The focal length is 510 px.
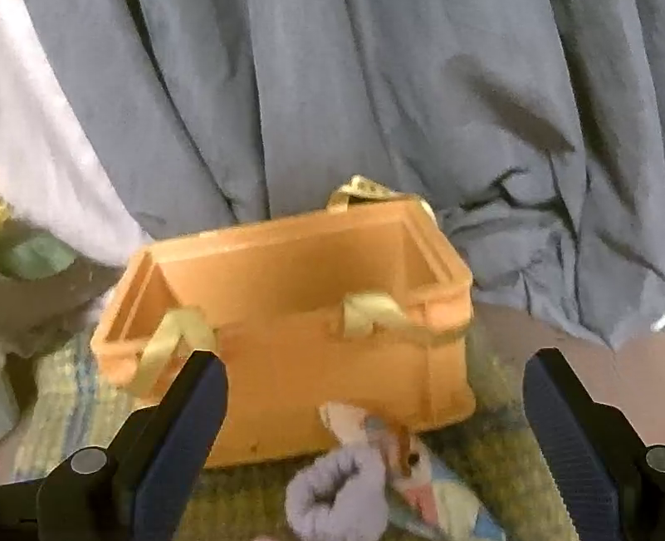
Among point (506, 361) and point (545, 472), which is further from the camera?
point (506, 361)

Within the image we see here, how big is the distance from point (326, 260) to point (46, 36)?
37.8 centimetres

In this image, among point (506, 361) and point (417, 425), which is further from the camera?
point (506, 361)

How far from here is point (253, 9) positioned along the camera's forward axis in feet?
1.370

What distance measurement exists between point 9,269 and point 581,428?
1.823ft

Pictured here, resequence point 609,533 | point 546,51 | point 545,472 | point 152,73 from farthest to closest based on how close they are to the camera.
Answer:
point 152,73, point 546,51, point 545,472, point 609,533

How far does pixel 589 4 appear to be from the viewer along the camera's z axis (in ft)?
1.089

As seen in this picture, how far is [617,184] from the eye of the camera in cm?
40.8

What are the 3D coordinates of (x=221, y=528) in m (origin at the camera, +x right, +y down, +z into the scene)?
(-0.089, 0.201, 0.358)

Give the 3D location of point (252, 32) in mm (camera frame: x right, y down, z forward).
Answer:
(-76, -215, 431)

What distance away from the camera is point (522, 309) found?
21.70 inches

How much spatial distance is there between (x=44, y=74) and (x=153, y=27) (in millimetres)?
182

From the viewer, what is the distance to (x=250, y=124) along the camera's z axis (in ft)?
1.642

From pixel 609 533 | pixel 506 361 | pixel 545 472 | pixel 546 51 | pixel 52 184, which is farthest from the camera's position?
pixel 52 184

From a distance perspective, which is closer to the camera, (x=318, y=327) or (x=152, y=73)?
(x=318, y=327)

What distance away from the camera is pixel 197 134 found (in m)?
0.489

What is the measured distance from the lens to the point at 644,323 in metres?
0.443

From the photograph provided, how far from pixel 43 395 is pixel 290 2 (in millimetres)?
501

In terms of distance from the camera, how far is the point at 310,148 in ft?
1.596

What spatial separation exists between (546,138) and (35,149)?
0.554 m

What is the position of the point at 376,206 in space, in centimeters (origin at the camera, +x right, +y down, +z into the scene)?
(4.4, -6.3, 50.6)

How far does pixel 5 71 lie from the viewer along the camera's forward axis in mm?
463

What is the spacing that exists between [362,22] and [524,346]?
0.366 metres
